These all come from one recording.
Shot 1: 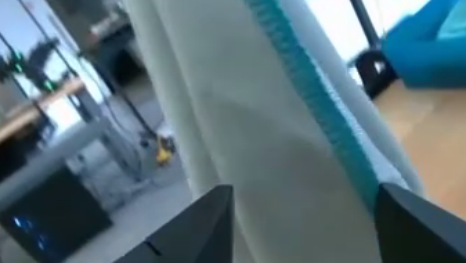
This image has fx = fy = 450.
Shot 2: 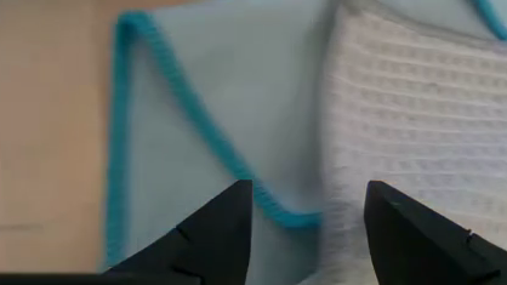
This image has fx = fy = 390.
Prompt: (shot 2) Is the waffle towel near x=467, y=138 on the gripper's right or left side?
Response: Easy: right.

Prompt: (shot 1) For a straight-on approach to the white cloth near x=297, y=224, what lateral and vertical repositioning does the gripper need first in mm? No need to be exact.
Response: I'd say 1 mm left and 6 mm down.

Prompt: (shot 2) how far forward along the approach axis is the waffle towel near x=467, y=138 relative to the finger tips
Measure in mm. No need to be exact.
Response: Looks like 51 mm.

